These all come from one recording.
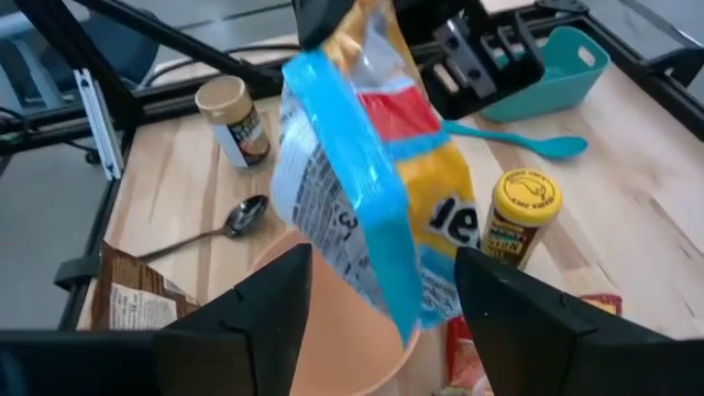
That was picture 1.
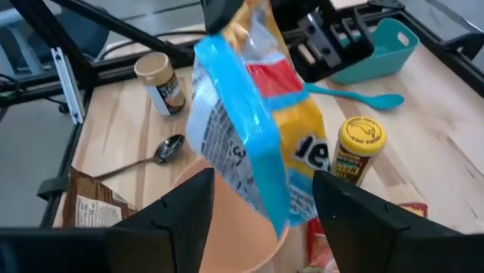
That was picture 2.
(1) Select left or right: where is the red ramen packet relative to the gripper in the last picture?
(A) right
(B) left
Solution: A
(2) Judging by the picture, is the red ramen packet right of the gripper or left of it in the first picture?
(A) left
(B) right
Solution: B
